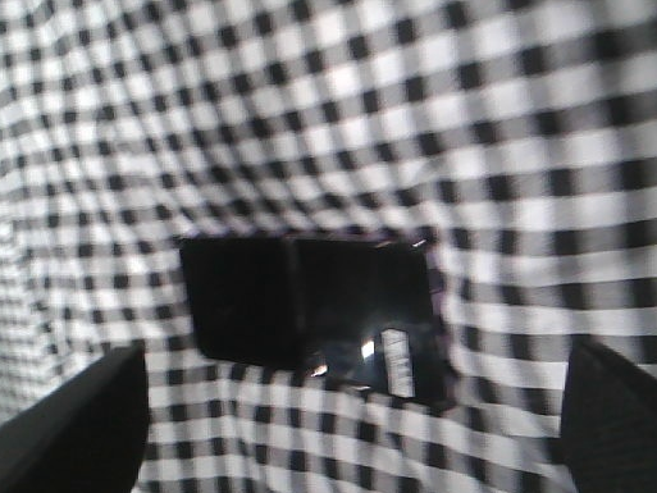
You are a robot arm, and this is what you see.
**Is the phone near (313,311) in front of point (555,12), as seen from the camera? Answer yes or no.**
no

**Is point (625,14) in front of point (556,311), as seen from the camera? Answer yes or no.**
yes

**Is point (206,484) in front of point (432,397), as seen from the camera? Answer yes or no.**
no

